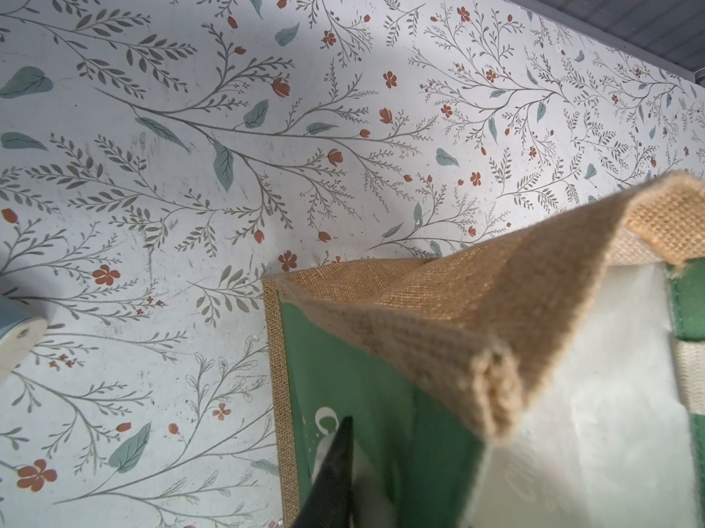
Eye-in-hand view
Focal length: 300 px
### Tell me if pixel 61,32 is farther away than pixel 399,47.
no

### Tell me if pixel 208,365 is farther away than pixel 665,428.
yes

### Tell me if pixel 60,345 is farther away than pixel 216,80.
no

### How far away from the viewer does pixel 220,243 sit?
259 millimetres

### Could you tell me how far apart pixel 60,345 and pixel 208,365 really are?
95 millimetres

